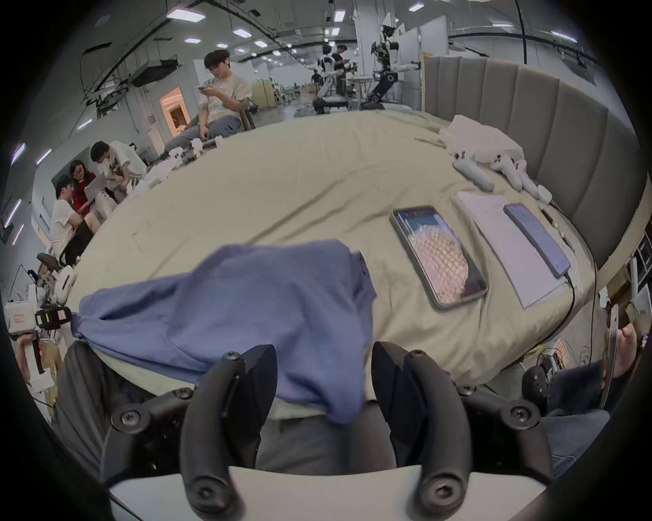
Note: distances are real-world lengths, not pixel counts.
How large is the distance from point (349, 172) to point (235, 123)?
1338 millimetres

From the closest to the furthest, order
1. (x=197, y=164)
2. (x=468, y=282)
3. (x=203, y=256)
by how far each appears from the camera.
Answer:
1. (x=468, y=282)
2. (x=203, y=256)
3. (x=197, y=164)

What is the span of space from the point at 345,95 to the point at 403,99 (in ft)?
3.96

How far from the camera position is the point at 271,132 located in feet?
2.39

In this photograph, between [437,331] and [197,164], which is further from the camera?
[197,164]

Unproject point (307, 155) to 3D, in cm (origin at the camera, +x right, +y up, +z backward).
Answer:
(-4.9, 27.0, -44.7)

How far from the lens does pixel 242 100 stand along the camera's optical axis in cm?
112.2

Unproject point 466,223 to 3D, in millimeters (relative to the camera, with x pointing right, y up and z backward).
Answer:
(216, 58, -243)

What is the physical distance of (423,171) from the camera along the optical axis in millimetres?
344

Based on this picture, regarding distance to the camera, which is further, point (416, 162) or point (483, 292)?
point (416, 162)

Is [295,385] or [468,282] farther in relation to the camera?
[468,282]

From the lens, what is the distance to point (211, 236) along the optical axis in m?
0.29

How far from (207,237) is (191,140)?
1357mm

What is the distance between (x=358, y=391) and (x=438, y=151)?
568mm

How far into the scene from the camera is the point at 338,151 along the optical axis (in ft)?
1.45

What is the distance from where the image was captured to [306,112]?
3.60 meters

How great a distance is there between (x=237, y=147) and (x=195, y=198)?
15.40 inches

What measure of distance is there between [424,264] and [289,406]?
204mm

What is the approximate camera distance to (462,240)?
225mm

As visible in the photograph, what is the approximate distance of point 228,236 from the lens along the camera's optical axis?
284 millimetres

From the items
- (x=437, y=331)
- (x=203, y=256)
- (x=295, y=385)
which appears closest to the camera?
(x=295, y=385)

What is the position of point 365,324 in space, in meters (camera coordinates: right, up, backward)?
(0.036, -0.058, -0.168)

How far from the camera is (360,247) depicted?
23.8 cm
